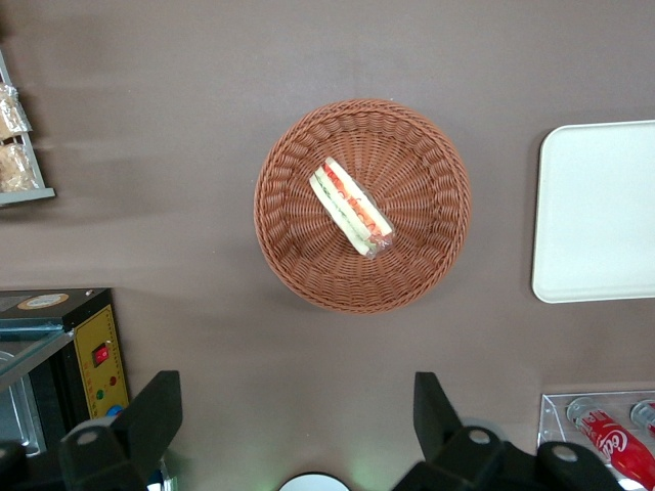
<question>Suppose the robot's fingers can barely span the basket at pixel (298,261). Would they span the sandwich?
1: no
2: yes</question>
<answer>2</answer>
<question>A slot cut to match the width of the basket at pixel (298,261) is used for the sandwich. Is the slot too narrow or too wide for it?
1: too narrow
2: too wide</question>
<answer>2</answer>
